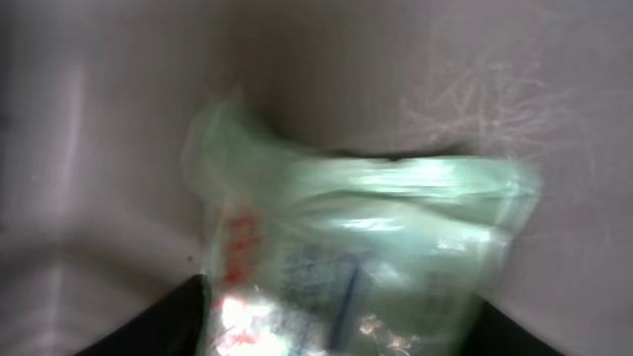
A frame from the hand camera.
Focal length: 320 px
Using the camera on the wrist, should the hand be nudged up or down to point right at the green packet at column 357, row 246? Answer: Move the hand up.
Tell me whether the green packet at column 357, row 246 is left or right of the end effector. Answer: Right, judging by the image.
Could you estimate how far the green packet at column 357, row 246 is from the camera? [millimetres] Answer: Close to 89 mm.
